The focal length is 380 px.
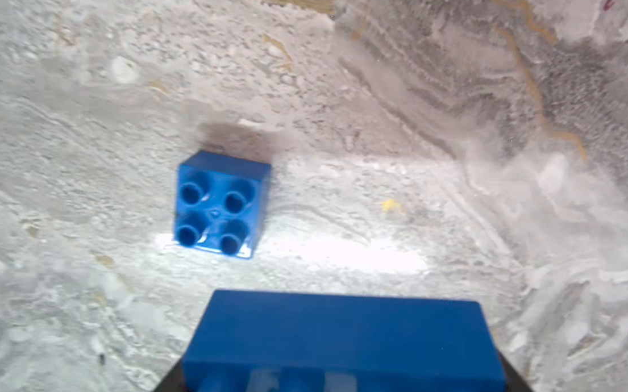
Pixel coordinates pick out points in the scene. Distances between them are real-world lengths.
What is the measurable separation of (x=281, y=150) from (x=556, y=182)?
11.3 cm

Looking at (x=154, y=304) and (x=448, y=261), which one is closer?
(x=448, y=261)

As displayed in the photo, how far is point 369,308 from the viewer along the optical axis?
0.090m

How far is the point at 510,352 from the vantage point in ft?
0.595

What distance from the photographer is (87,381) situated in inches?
8.36

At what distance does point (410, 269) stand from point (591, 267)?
7.7cm

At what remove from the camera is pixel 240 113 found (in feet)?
0.509

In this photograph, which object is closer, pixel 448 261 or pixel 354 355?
pixel 354 355

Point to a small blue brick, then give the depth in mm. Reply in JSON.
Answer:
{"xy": [221, 204], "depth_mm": 143}

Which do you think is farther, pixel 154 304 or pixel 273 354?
pixel 154 304

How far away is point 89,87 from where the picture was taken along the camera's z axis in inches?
6.21

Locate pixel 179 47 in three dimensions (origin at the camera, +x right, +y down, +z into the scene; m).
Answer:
(-0.053, -0.055, 0.148)

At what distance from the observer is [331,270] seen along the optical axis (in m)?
0.176

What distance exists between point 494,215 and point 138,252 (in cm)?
15.8

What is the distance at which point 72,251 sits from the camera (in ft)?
0.611

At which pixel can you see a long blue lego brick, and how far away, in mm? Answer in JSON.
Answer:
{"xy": [344, 375], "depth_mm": 79}

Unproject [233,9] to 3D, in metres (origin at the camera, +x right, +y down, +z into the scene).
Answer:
(-0.031, -0.067, 0.141)

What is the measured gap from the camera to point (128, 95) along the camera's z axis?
0.516 feet

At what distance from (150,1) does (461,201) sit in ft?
0.474
